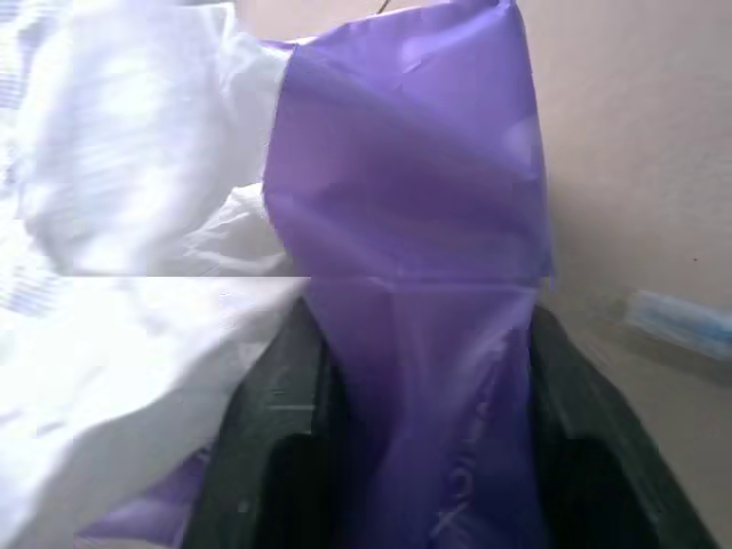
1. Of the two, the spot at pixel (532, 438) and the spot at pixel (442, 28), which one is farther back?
the spot at pixel (442, 28)
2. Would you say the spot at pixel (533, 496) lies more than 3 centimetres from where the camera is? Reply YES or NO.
YES
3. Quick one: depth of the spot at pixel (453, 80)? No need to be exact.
9 centimetres
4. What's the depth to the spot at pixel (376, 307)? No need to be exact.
7 centimetres
